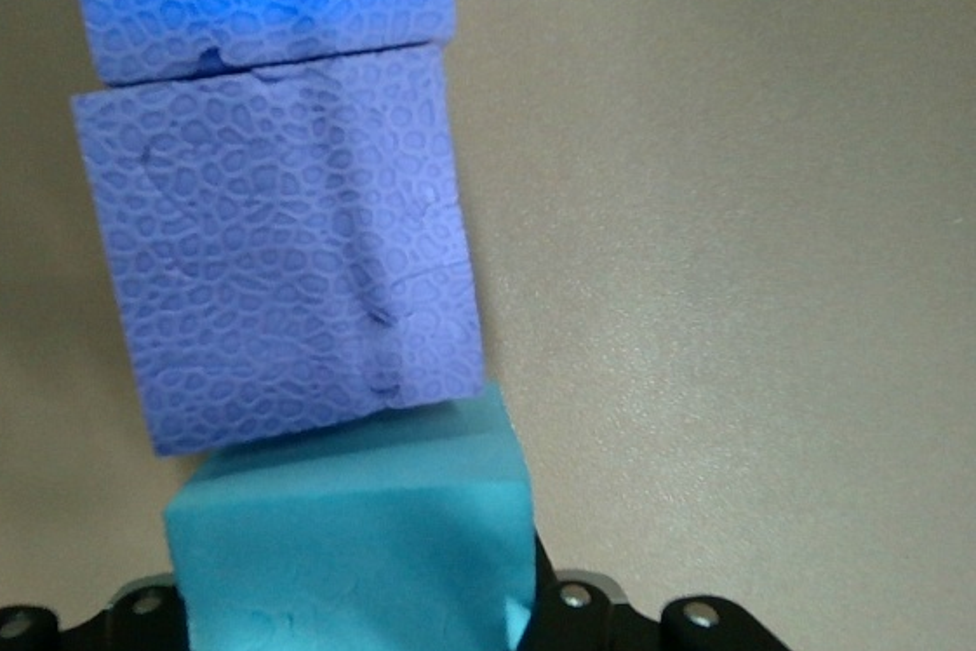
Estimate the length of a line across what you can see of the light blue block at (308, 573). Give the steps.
Physical size: about 6.1 cm
Edges: (184, 597), (533, 532)
Size in pixels = sqrt((533 - 184)^2 + (597 - 532)^2) = 355 px
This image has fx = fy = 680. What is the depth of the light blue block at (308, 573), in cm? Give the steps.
Depth = focal length * physical size / size in pixels = 680 * 6.1 / 355 = 11.7 cm
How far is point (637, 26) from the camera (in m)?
0.168
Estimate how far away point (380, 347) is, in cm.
11.8
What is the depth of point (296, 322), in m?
0.115
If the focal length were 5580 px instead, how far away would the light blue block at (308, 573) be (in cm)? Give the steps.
Depth = focal length * physical size / size in pixels = 5580 * 6.1 / 355 = 95.9 cm
